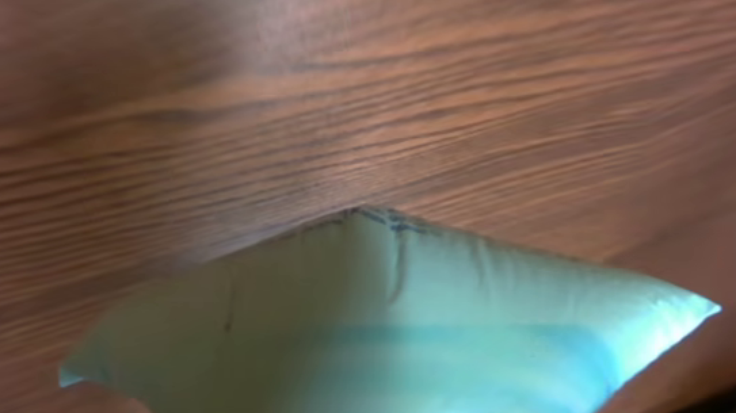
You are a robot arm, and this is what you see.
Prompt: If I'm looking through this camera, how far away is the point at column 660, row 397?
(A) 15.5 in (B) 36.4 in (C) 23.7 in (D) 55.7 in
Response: (A) 15.5 in

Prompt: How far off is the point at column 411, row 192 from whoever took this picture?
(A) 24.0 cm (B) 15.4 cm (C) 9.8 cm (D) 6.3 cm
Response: (A) 24.0 cm

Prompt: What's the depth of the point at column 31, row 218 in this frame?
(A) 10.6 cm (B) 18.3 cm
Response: (B) 18.3 cm

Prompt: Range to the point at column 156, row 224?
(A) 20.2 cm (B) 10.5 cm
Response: (A) 20.2 cm

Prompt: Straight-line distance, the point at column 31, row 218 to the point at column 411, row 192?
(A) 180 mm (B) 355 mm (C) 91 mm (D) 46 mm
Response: (A) 180 mm

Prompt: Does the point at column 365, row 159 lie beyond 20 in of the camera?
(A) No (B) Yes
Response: (A) No

